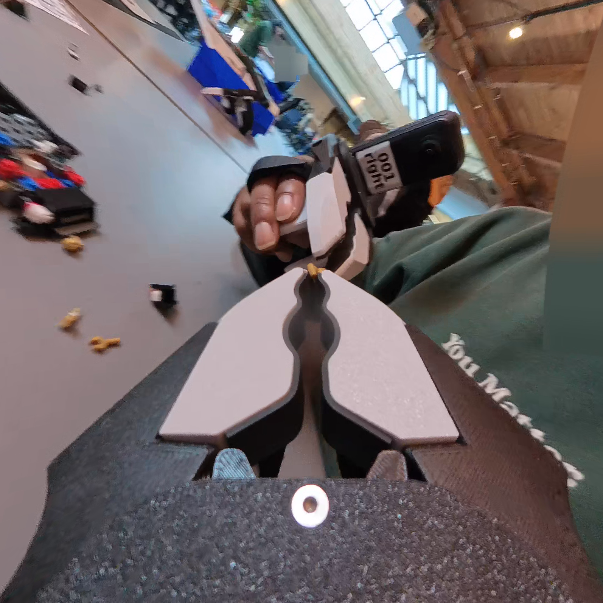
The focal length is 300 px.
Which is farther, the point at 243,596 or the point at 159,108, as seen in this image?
the point at 159,108

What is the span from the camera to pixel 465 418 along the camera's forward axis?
0.066 m

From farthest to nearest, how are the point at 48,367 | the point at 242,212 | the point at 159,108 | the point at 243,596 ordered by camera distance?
the point at 159,108, the point at 242,212, the point at 48,367, the point at 243,596

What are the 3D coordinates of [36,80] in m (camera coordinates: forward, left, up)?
(0.283, 0.237, 0.199)

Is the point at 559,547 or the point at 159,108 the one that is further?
the point at 159,108

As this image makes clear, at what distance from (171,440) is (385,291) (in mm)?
350

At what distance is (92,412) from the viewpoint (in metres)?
0.148

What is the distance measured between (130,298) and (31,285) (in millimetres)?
49

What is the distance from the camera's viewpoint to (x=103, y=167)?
0.903 ft

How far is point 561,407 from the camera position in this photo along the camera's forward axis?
0.617 feet

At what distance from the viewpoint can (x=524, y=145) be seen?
14.437ft

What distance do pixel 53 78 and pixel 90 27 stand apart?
295 millimetres

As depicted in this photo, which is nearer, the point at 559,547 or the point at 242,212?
the point at 559,547

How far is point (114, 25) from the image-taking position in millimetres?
602

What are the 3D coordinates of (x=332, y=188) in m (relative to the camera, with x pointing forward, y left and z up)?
(0.169, -0.018, 0.064)

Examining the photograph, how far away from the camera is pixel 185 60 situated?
0.989m

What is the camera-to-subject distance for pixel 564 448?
0.175 m

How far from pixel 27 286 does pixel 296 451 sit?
19.3cm

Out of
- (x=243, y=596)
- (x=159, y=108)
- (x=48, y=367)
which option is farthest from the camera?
(x=159, y=108)

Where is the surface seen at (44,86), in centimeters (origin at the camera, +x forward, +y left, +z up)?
(28.7, 23.4, 19.7)

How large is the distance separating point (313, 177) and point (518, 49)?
535.8 cm

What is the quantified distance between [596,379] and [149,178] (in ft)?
1.355

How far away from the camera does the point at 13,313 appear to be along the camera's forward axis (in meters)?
0.149
